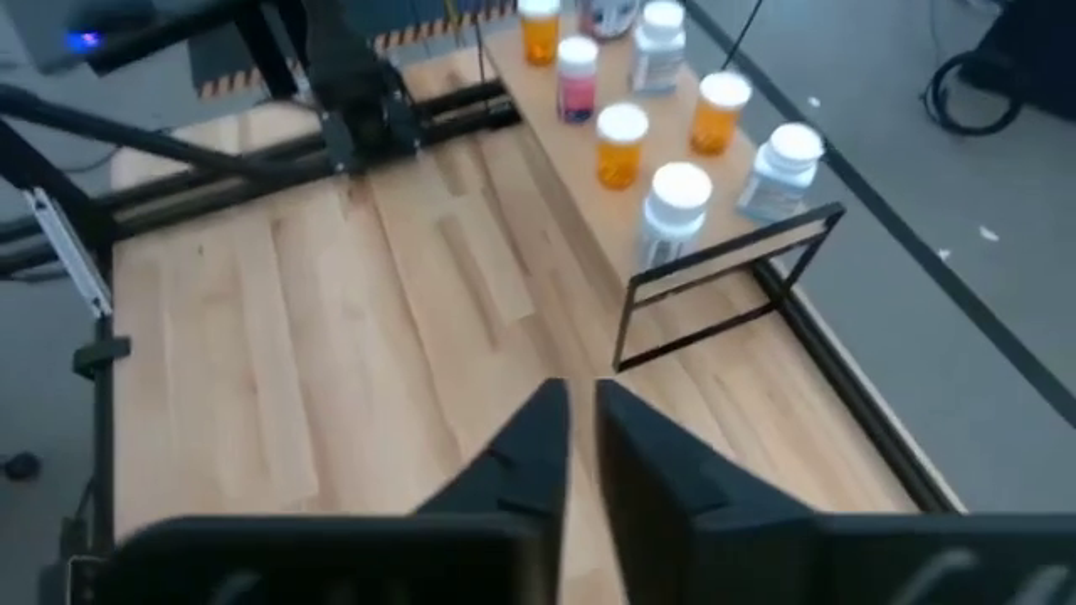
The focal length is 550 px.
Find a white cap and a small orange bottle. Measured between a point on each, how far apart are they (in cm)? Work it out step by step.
White cap: pixel (622, 118), depth ≈ 48.2 cm
Small orange bottle: pixel (723, 86), depth ≈ 50.1 cm
Difference in the image plane ≈ 10.2 cm
Depth difference = 50.1 − 48.2 = 1.9 cm
Total distance = √(difference in the image plane² + depth difference²) = √(10.2² + 1.9²) = 10.4 cm
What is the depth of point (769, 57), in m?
2.14
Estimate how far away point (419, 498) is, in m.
0.53
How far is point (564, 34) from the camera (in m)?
0.66
